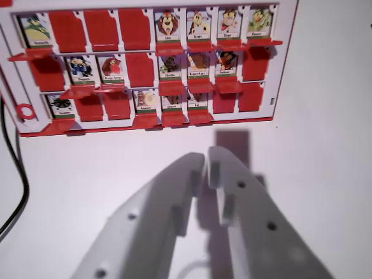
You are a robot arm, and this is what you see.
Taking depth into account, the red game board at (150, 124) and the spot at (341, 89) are 10 in apart.
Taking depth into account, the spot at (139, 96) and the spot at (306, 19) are 11 in apart.
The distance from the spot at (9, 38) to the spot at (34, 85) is 2 in.
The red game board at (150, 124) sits 10 in from the camera.
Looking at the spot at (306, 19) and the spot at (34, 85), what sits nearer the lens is the spot at (34, 85).
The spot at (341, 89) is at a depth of 12 in.
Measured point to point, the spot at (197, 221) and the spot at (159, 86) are 6 in apart.
